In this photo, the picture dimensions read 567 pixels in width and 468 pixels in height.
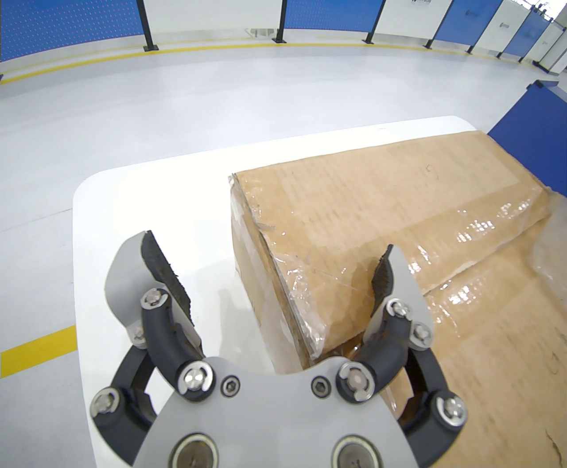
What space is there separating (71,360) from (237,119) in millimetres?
1592

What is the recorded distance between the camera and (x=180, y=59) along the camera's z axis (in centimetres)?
185.8

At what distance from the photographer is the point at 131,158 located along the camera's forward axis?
119.2 centimetres

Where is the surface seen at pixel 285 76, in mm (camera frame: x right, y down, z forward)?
(97, -1524, 1945)

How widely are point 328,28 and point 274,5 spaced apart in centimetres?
79.5

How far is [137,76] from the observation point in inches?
64.49

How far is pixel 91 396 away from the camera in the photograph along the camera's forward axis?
0.610 feet

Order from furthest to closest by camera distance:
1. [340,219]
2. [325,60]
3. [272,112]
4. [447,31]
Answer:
[447,31] → [325,60] → [272,112] → [340,219]

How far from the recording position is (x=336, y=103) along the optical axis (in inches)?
71.48

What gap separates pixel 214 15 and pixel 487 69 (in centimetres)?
462.1

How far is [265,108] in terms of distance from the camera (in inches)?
64.17

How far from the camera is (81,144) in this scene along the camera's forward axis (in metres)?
1.203

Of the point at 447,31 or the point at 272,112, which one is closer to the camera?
the point at 272,112

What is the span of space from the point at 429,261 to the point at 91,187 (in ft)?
1.375

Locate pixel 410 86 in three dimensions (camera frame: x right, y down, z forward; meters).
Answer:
(1.522, -1.705, 2.258)

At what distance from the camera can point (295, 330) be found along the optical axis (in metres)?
0.106

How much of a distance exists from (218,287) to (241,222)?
145 millimetres

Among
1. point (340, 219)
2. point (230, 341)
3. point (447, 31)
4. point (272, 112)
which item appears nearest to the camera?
point (340, 219)

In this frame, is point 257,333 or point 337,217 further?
point 257,333

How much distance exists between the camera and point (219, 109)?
154.4 cm

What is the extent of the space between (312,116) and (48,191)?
1763 millimetres

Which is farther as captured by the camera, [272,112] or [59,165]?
[272,112]

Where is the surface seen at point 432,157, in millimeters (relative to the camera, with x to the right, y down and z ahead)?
(145, -75, 189)
